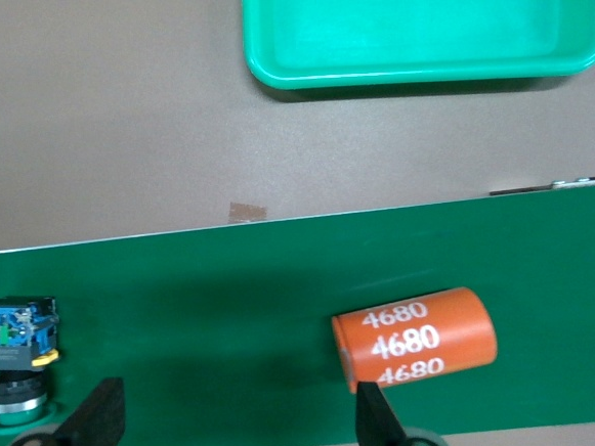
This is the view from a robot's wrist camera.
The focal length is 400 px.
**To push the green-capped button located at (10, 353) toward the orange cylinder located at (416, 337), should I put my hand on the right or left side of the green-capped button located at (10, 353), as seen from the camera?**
left

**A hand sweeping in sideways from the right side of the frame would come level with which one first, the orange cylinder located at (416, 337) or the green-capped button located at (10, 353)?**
the orange cylinder

